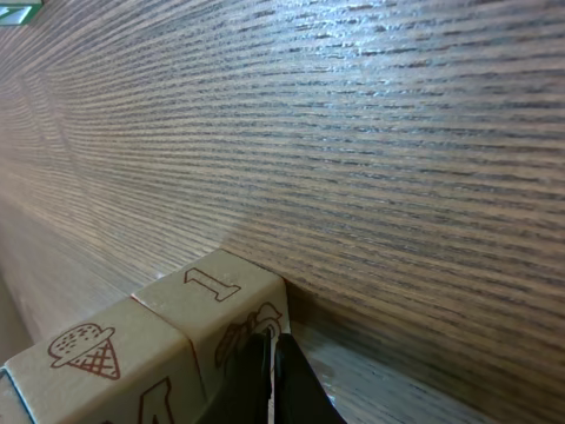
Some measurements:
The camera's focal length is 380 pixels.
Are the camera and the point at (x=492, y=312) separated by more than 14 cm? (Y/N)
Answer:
N
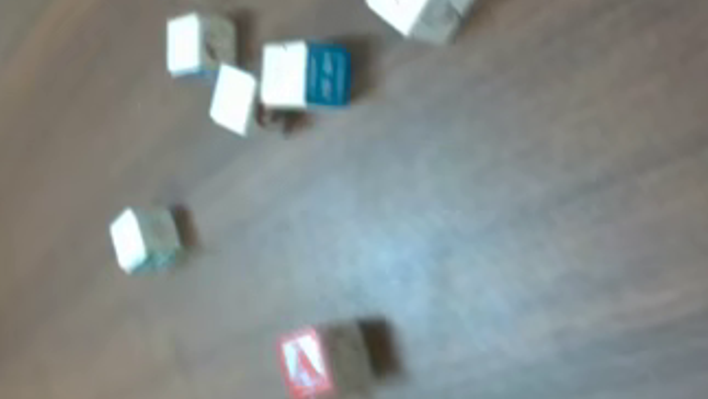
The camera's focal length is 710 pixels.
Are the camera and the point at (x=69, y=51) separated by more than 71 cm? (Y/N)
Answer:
N
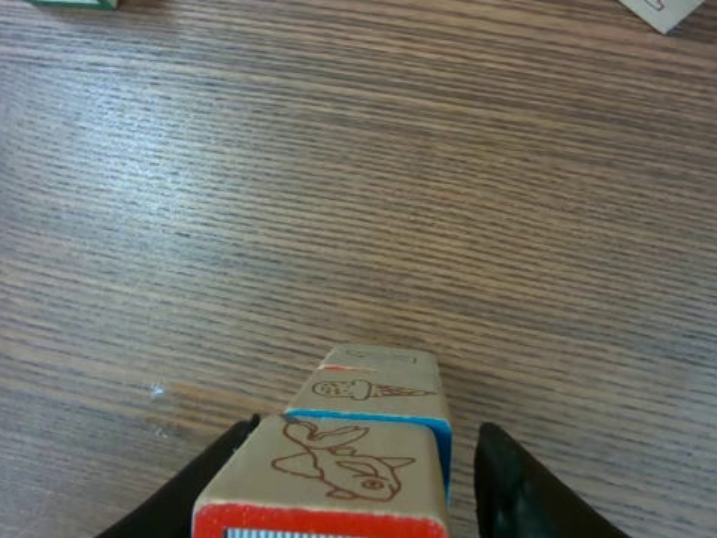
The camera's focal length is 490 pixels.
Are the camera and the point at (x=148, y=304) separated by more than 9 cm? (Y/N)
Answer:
Y
